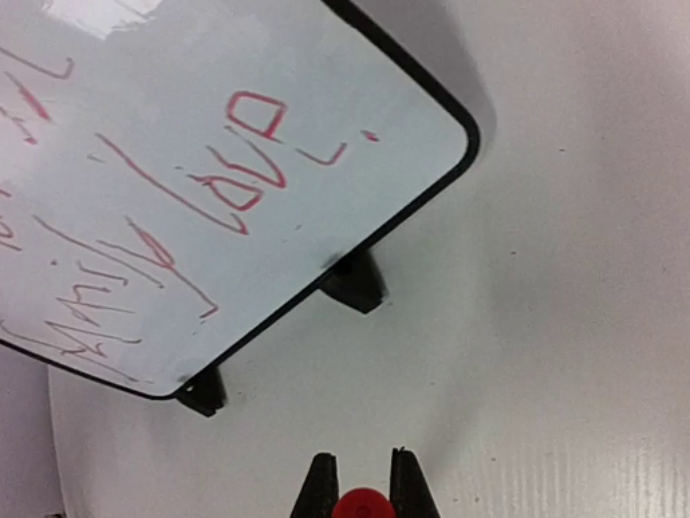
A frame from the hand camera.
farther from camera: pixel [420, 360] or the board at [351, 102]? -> pixel [420, 360]
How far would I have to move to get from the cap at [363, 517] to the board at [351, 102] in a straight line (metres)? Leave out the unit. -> 0.134
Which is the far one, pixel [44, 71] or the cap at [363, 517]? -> pixel [44, 71]
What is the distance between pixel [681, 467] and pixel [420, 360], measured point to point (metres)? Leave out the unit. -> 0.130
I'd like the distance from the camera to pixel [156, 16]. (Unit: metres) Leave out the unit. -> 0.124
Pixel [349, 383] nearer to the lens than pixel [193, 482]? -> yes
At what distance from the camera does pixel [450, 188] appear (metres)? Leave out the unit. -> 0.212
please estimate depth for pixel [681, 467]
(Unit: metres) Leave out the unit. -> 0.134
